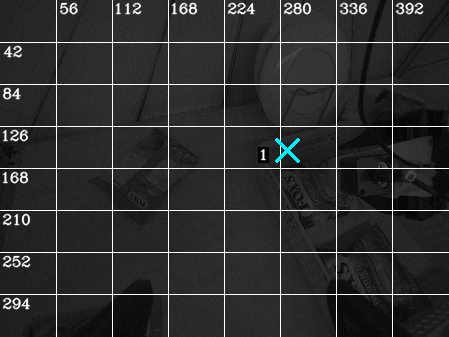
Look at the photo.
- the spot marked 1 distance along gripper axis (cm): 28.7
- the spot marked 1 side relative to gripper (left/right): right
